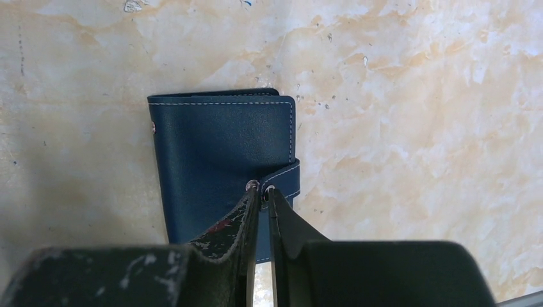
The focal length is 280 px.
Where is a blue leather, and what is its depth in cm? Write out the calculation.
Pixel: (225, 137)
Opposite edges: (158, 170), (295, 151)
Span in the image = √((295 − 158)² + (170 − 151)²) = 138 px
Physical span ≈ 7.8 cm
Depth = focal length × physical span ÷ span in the image = 280 × 7.8 ÷ 138 = 15.8 cm
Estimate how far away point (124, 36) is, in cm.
13.8
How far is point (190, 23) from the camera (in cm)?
14.5
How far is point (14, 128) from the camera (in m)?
0.134
